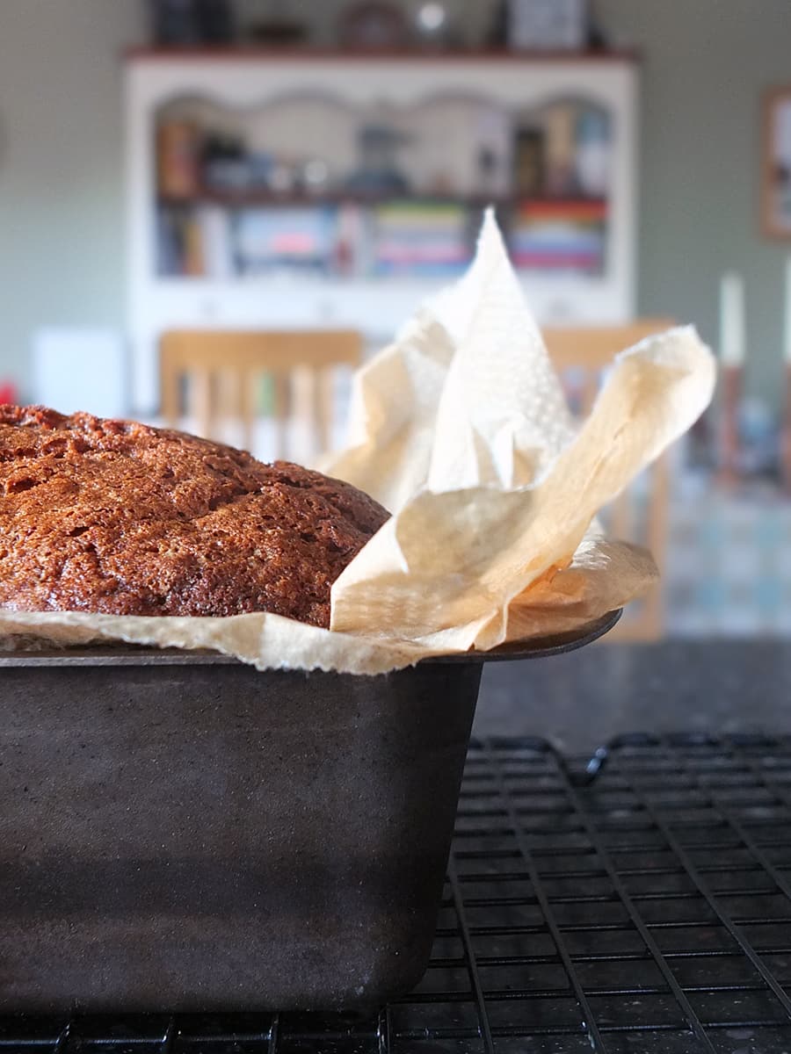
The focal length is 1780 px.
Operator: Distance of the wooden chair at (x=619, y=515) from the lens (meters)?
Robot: 3.46m.
